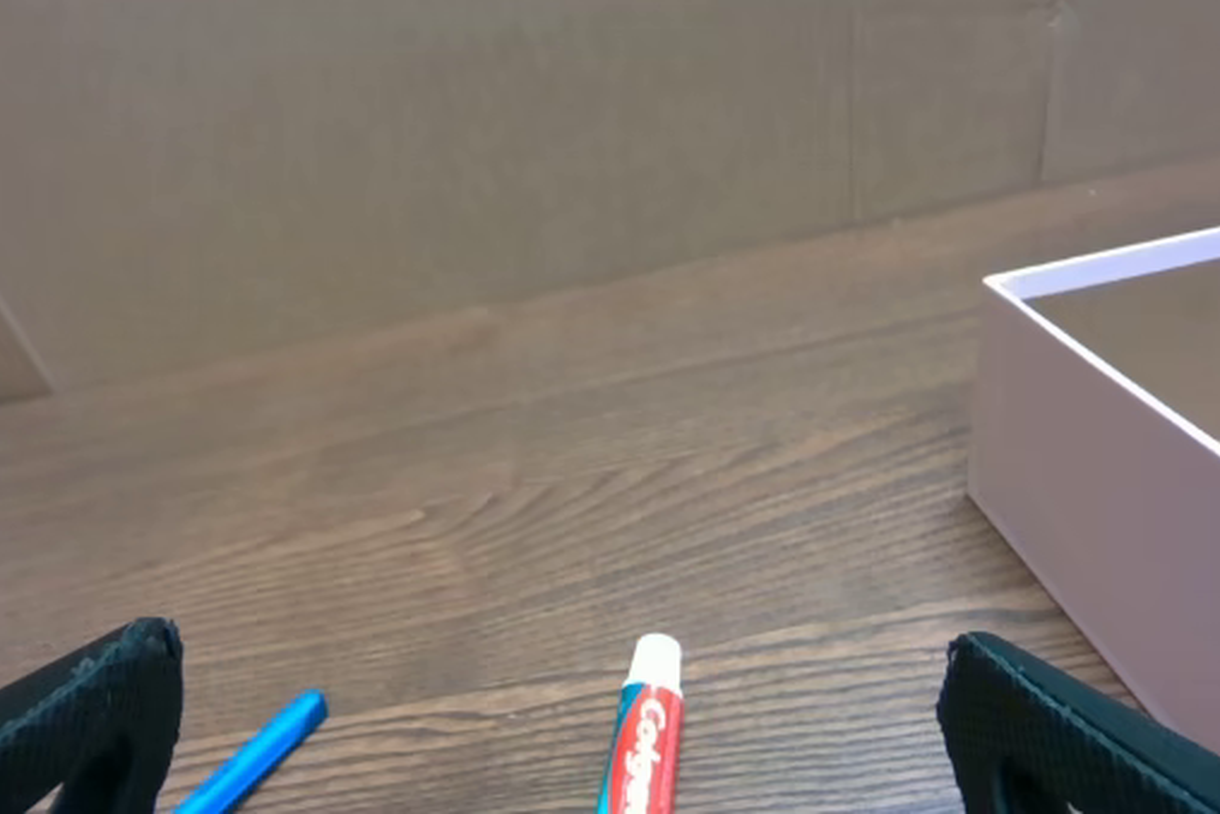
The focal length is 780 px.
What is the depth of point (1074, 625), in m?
0.272
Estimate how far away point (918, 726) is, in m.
0.253
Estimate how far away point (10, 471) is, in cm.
54.1
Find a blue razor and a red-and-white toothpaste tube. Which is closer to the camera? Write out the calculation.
Blue razor: at (253, 755), depth ≈ 28.0 cm
Red-and-white toothpaste tube: at (640, 731), depth ≈ 24.9 cm
Comparison: 24.9 < 28.0
Closer: red-and-white toothpaste tube
